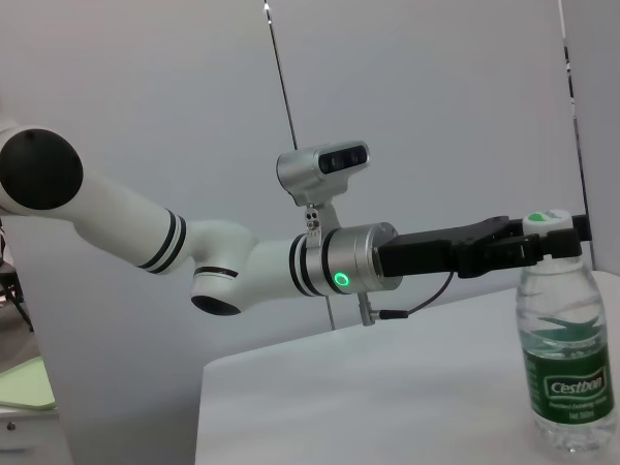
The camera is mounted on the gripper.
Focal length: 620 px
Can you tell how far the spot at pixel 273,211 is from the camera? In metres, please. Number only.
0.877
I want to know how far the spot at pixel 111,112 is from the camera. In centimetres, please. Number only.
82.4
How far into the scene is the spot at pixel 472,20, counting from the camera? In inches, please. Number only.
34.3
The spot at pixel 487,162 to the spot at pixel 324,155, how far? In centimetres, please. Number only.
43.0
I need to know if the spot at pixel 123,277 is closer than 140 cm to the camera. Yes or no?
Yes.
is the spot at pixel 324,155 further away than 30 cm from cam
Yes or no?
Yes.
